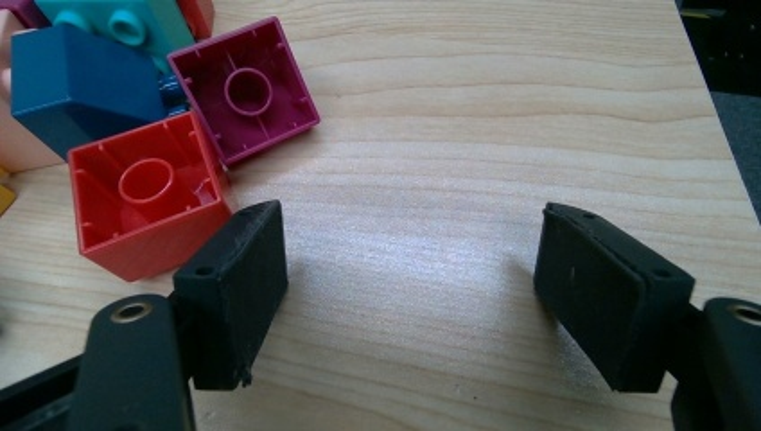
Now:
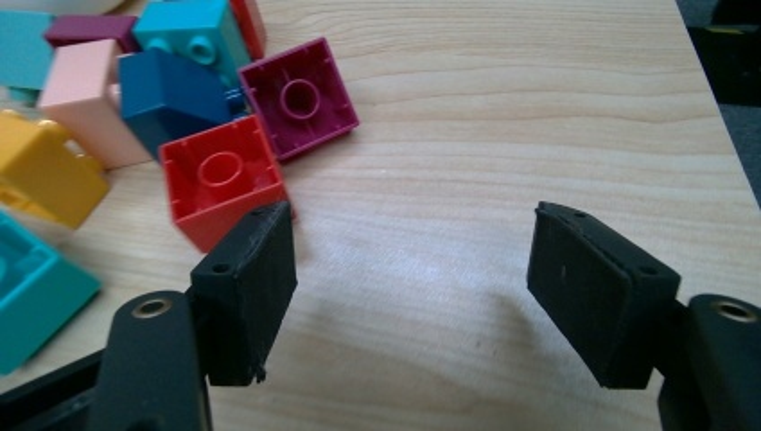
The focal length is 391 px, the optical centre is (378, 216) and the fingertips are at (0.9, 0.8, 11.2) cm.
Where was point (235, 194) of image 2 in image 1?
[164, 213]
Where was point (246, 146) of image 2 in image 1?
[180, 151]
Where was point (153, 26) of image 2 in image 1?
out of view
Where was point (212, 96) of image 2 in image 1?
[141, 85]
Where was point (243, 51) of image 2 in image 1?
[184, 28]
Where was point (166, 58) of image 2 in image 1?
[77, 38]
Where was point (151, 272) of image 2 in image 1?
[66, 303]
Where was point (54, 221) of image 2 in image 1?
out of view
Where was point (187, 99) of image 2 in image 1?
[105, 91]
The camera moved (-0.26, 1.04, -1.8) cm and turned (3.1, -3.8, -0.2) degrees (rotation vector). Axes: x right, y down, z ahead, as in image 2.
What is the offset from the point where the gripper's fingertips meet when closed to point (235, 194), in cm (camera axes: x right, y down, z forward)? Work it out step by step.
In image 1: (164, 213)
Lens distortion: small
With the camera's turn undone = (164, 213) rotated by (-3.1, 3.8, 0.2) degrees = (196, 233)
Parallax in x = 196 − 235 = -39 px
Pixels from centre = 196 − 378 = -182 px
Depth = (focal length × move right − pixels from centre × move ahead) / parallax = (391 × (-0.26) − (-182) × (-1.8)) / (-39) = (-101.66 − 327.6) / (-39) = -429.26 / (-39) = 11.0 cm
Right of the camera = (x − centre x) × depth / focal length = (235 − 378) × 11.0 / 391 = -4.0 cm
Down from the camera = (y − centre y) × depth / focal length = (194 − 216) × 11.0 / 391 = -0.6 cm
From the fingertips = (right, down, depth) − fingertips = (-4.0, -0.6, 11.0) − (0.9, 0.8, 11.2) = (-4.9, -1.4, -0.2) cm
Between the fingers? maybe
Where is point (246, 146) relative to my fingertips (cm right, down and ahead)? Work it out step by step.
In image 1: (180, 151)
Lens distortion: small
With the camera's turn undone = (180, 151) rotated by (-3.1, 3.8, 0.2) degrees = (213, 174)
Parallax in x = 213 − 246 = -33 px
Pixels from centre = 213 − 378 = -165 px
Depth = (focal length × move right − pixels from centre × move ahead) / parallax = (391 × (-0.26) − (-165) × (-1.8)) / (-33) = (-101.66 − 297) / (-33) = -398.66 / (-33) = 12.1 cm
Right of the camera = (x − centre x) × depth / focal length = (246 − 378) × 12.1 / 391 = -4.1 cm
Down from the camera = (y − centre y) × depth / focal length = (146 − 216) × 12.1 / 391 = -2.2 cm
From the fingertips = (right, down, depth) − fingertips = (-4.1, -2.2, 12.1) − (0.9, 0.8, 11.2) = (-5.0, -3.0, 0.9) cm
Between the fingers? no
